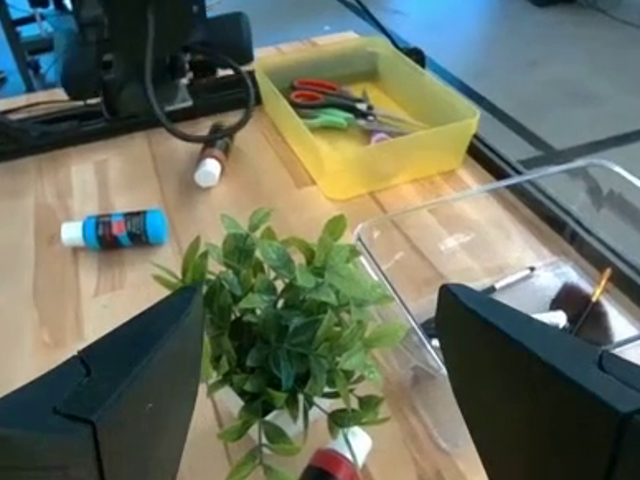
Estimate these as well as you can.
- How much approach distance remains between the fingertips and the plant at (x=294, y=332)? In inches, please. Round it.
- About 6 inches
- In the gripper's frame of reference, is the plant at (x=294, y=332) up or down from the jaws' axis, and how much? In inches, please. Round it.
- Down by 4 inches
